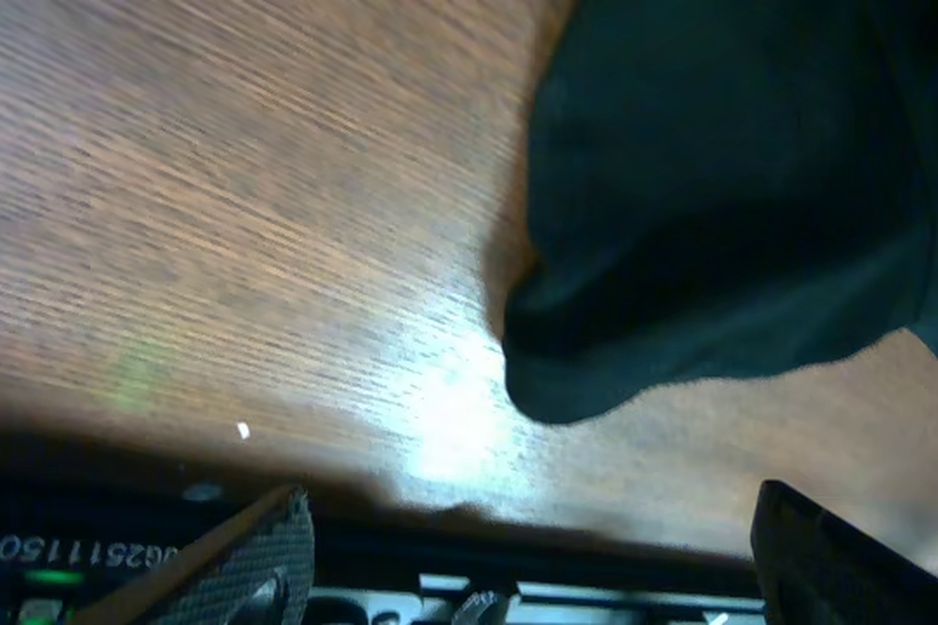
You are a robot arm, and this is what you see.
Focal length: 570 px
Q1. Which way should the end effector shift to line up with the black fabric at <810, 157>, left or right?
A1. right

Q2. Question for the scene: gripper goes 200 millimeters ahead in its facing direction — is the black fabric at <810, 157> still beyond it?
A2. no

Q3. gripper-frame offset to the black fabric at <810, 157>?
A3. 76 millimeters right; 43 millimeters up; 86 millimeters forward

